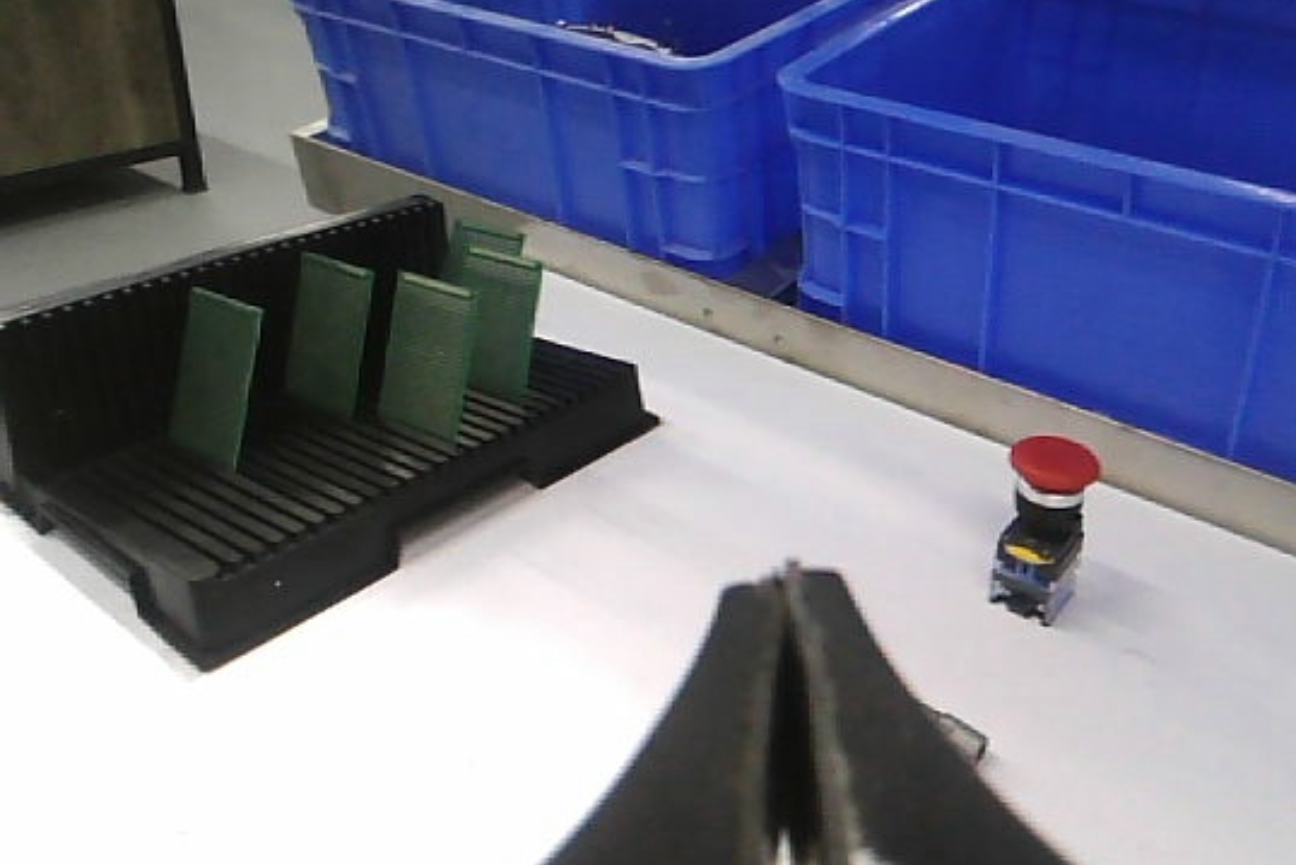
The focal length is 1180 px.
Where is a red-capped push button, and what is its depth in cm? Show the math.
Pixel: (1051, 463)
Edges: (1012, 465), (1099, 465)
Size in pixels = 1099 - 1012 = 87 px
Actual size ≈ 3.7 cm
Depth = focal length · actual size / size in pixels = 1180 · 3.7 / 87 = 50.2 cm
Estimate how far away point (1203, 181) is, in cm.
54.1
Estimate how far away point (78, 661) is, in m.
0.48
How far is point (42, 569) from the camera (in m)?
0.53
